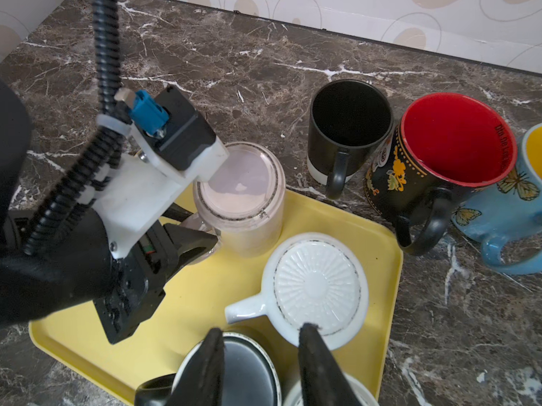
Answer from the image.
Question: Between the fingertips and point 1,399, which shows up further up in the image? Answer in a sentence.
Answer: The fingertips are further up in the image.

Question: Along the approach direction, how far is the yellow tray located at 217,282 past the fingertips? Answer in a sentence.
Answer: Moving straight along its axis, the tool tip reaches the level of the yellow tray located at 217,282 after 6.3 in.

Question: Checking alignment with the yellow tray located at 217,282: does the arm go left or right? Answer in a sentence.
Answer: Compared with the jaws, the yellow tray located at 217,282 is off to the left.

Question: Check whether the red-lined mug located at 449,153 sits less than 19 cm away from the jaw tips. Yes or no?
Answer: no

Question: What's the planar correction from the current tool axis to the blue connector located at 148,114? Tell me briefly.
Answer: You'd move 2.2 in left and 2.7 in up.

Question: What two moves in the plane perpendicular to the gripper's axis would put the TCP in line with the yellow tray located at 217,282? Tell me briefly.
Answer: The gripper should go 2.0 in left and 5.1 in down.

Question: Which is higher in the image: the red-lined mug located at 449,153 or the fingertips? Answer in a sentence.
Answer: The red-lined mug located at 449,153 is higher in the image.

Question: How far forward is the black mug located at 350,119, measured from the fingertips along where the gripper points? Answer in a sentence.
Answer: Along the gripper's pointing direction, the black mug located at 350,119 lies ahead of the fingertips by 10.1 in.

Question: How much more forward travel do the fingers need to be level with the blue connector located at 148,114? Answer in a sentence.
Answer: The axial distance from the jaws to the blue connector located at 148,114 is 2.5 in.

